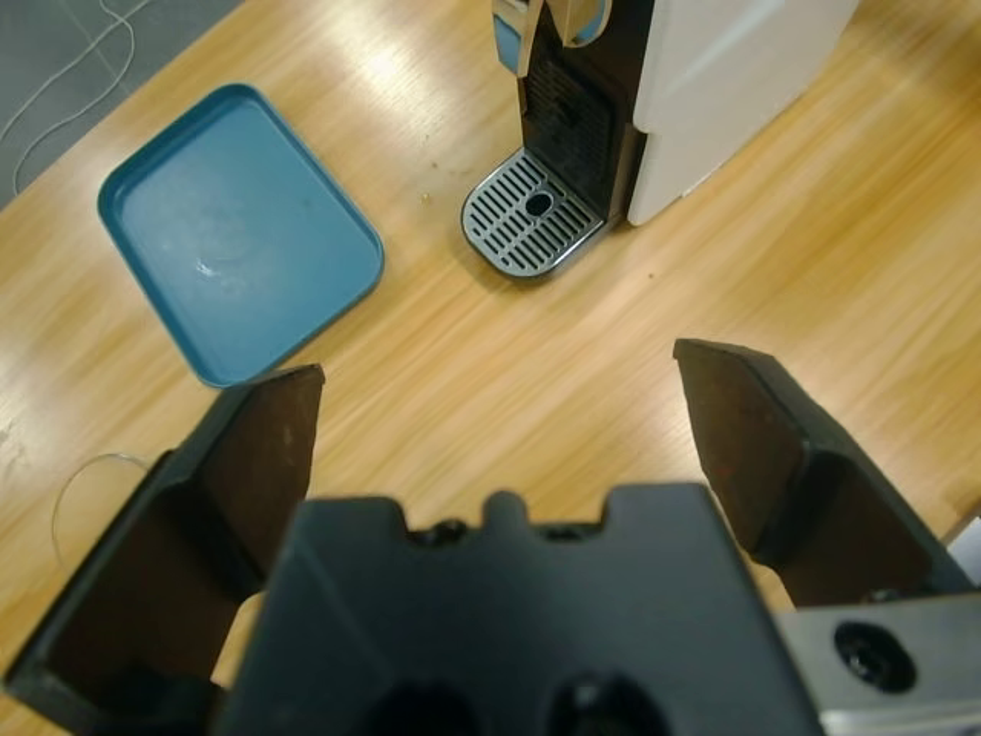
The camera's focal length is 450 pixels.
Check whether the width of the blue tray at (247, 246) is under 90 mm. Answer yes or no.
no

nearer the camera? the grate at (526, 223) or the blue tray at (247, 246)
grate

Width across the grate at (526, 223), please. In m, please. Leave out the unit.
0.080

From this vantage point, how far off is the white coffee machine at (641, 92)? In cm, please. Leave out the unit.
19.9

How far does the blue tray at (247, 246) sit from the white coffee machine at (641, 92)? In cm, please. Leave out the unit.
30.8

